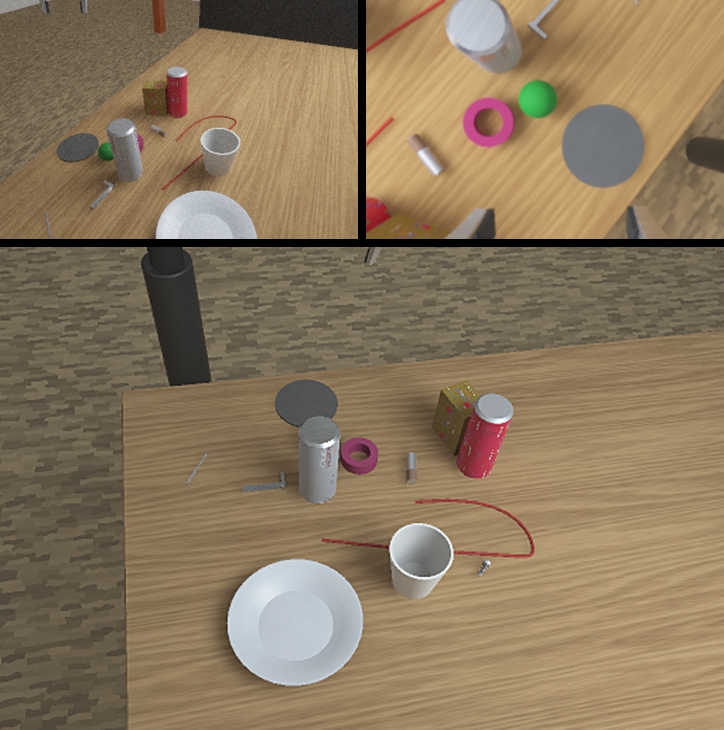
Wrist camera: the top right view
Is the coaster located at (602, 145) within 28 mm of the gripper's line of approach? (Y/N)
N
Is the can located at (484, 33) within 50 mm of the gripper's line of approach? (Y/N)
N
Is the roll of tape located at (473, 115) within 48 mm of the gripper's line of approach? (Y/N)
N
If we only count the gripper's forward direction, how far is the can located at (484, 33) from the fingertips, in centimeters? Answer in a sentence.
The gripper's remaining advance to be level with the can located at (484, 33) is 18.7 cm.
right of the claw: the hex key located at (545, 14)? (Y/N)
N
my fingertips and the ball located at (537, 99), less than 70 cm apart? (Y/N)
Y
